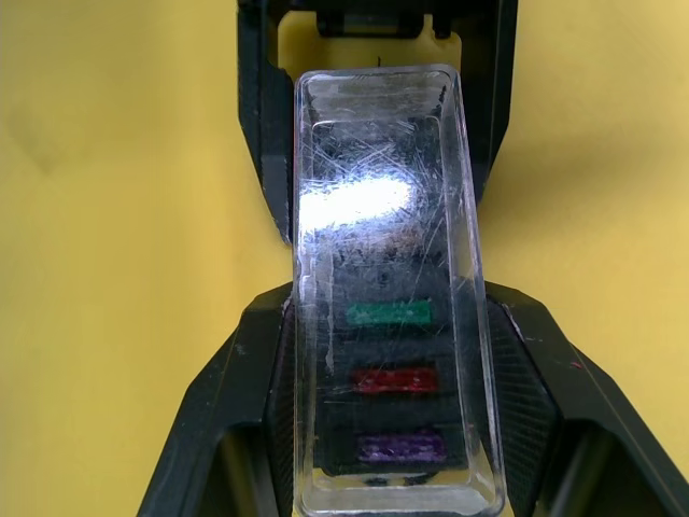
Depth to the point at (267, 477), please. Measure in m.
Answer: Approx. 0.063 m.
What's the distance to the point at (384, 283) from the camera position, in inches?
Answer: Approx. 3.6 in.
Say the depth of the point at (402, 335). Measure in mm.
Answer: Approx. 90 mm.
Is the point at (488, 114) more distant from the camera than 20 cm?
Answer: No.
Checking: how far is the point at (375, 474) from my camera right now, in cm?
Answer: Approx. 8.3 cm.
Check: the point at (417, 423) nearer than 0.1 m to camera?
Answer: Yes.
